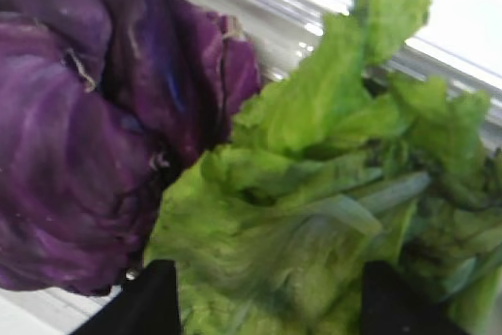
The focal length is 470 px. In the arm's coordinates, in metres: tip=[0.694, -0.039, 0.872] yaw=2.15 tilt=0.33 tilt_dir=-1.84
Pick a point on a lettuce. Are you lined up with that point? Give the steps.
Lettuce: pixel (335, 202)
Spot straight below the gripper: (279, 280)
Error right in the picture ≈ 0.016 m
Error up in the picture ≈ 0.026 m
Picture right, in the arm's axes = (cos(yaw), sin(yaw)) = (cos(2.15), sin(2.15)) = (-0.547, 0.837)
Picture up, in the arm's axes = (-sin(yaw), cos(yaw)) = (-0.837, -0.547)
Move = error right · picture right + error up · picture up = 0.016 · (-0.547, 0.837) + 0.026 · (-0.837, -0.547) = (-0.031, -0.001) m
New position = tip + move = (0.694, -0.039) + (-0.031, -0.001) = (0.663, -0.040) m
Length of the move = √((-0.031)² + (-0.001)²) = 0.031 m
Lined up (within 0.02 m)? 0.031 ≥ 0.02, so no
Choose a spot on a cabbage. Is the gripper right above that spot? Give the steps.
Cabbage: pixel (55, 142)
Spot straight below the gripper: (279, 280)
Error right in the picture ≈ -0.056 m
Error up in the picture ≈ 0.038 m
Picture right, in the arm's axes = (cos(yaw), sin(yaw)) = (cos(2.15), sin(2.15)) = (-0.547, 0.837)
Picture up, in the arm's axes = (-sin(yaw), cos(yaw)) = (-0.837, -0.547)
Move = error right · picture right + error up · picture up = -0.056 · (-0.547, 0.837) + 0.038 · (-0.837, -0.547) = (-0.001, -0.068) m
New position = tip + move = (0.694, -0.039) + (-0.001, -0.068) = (0.693, -0.107) m
Length of the move = √((-0.001)² + (-0.068)²) = 0.068 m
Lined up (within 0.02 m)? 0.068 ≥ 0.02, so no
